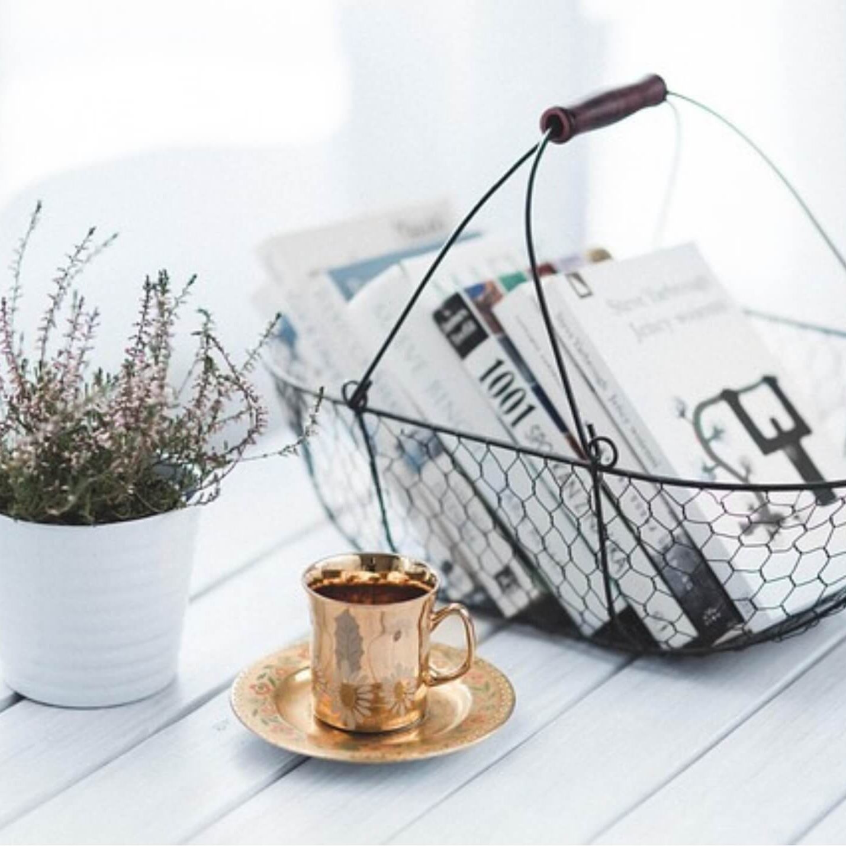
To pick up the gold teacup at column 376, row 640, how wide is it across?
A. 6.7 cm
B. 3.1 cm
A
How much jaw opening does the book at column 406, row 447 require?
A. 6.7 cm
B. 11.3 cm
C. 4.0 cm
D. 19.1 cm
B
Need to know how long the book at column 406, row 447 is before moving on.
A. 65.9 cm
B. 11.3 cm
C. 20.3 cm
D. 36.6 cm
C
